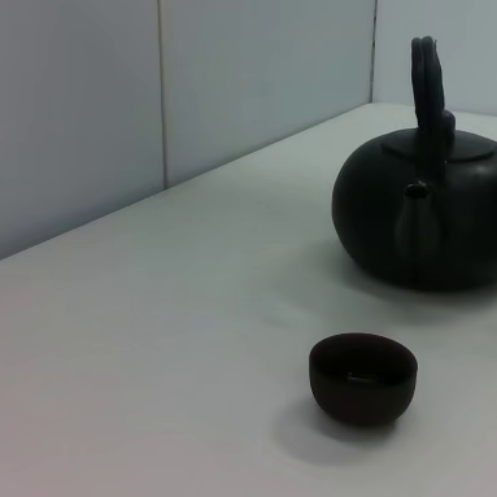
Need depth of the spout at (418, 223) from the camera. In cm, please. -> I'd estimate 46.4 centimeters.
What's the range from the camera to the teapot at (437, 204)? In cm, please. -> 47.1 centimeters or so.
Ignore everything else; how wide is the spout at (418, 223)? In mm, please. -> 24 millimeters, roughly.
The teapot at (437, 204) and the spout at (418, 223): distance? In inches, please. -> approx 0.7 inches
